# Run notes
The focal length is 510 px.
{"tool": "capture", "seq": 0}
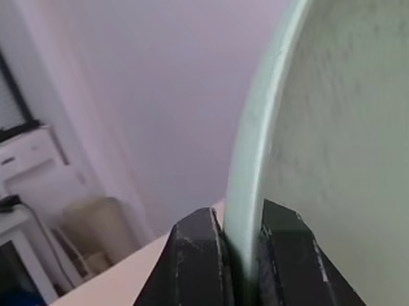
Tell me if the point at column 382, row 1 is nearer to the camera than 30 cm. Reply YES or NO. YES
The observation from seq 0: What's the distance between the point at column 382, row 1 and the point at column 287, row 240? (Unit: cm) 8.6
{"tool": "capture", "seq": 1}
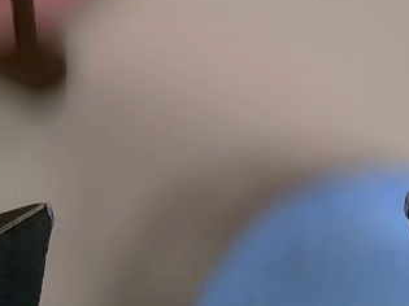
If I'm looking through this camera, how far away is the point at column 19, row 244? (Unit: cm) 8.1
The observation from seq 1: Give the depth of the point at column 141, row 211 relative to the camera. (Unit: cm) 20.3
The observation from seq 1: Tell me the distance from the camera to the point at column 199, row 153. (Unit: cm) 22.5
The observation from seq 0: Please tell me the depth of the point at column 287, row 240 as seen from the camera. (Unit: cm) 7.3
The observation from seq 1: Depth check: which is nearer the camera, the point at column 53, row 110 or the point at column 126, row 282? point at column 126, row 282
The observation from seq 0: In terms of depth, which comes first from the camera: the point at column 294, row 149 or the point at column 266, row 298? point at column 266, row 298
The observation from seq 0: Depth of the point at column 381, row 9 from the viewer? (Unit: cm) 13.4
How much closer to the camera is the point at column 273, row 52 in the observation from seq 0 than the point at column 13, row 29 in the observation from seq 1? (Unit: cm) 10.5
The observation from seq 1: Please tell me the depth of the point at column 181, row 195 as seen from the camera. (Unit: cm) 21.1
